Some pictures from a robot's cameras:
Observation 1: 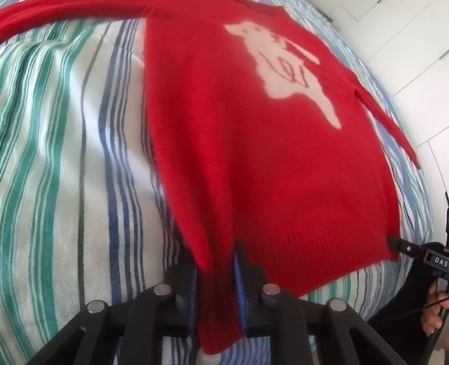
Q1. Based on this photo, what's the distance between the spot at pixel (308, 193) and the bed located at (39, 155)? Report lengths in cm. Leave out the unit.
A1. 17.2

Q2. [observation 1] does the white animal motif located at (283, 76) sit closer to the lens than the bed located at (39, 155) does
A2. nope

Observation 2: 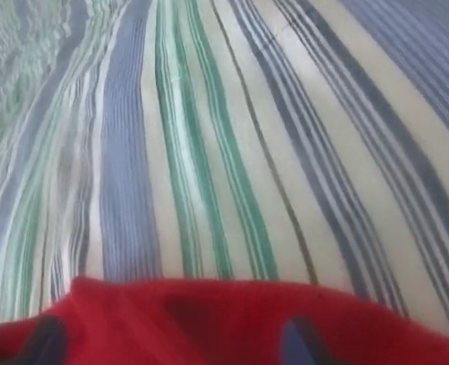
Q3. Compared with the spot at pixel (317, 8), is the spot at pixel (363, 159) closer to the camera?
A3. yep

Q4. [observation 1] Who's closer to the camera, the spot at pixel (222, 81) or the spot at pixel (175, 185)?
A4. spot at pixel (175, 185)

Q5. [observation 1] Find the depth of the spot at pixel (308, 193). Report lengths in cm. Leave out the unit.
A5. 15.0

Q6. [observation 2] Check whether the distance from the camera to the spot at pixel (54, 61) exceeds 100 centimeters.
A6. nope

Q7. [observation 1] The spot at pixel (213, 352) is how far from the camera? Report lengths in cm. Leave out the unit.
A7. 8.7

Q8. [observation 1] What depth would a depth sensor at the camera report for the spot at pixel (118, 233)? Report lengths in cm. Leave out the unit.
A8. 8.8

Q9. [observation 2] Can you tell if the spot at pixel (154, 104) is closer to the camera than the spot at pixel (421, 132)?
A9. nope

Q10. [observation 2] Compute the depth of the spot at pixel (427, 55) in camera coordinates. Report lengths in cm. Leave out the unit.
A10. 16.4

